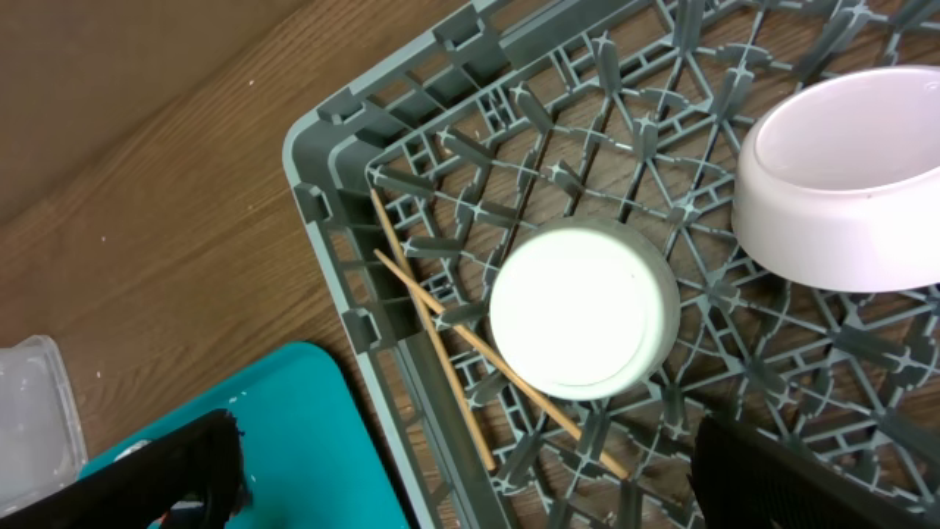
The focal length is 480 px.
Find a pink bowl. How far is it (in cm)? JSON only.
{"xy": [845, 182], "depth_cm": 20.7}
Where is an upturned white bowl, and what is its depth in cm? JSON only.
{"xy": [583, 312], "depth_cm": 26.1}
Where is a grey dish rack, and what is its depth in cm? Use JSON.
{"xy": [331, 163], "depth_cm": 36.6}
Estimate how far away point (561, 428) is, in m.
0.349
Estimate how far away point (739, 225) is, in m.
0.258
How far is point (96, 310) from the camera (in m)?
0.564
